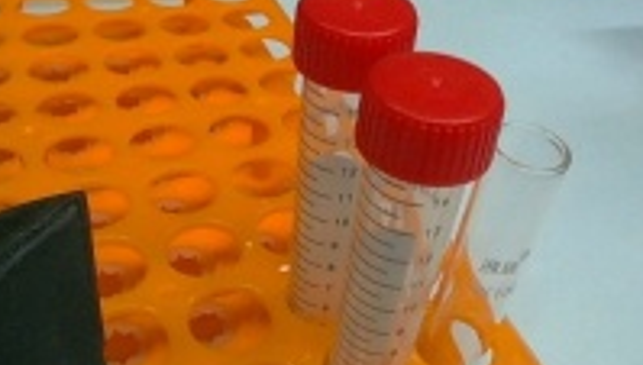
which nearer the orange rack at <111, 130> vs the surface at <250, 69> = the orange rack at <111, 130>
Euclidean the orange rack at <111, 130>–the surface at <579, 98> = 236mm
which nearer the surface at <117, 263> vs the surface at <147, 143> = the surface at <117, 263>
sensor-to-surface at <114, 153> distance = 200mm
which nearer the surface at <579, 98> vs the surface at <56, 150> = the surface at <56, 150>
spatial distance the surface at <250, 69> to the surface at <114, 153> = 59mm
d(the surface at <147, 143>, the surface at <315, 163>) = 90mm
